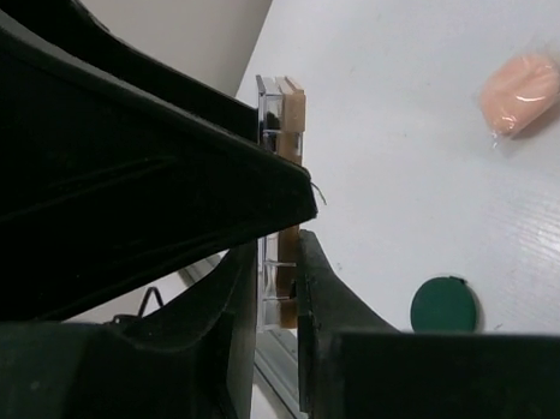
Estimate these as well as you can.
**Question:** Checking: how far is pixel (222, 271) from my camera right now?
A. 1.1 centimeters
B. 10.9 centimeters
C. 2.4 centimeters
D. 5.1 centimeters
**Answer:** B

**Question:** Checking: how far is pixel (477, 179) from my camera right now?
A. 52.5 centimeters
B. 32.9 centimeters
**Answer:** B

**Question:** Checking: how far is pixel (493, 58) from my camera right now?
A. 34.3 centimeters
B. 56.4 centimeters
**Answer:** A

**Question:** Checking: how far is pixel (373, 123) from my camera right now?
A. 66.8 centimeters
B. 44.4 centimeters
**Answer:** B

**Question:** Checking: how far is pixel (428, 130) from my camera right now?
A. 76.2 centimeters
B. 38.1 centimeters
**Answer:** B

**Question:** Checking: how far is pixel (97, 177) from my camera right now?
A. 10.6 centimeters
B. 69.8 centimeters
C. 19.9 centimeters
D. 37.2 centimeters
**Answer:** A

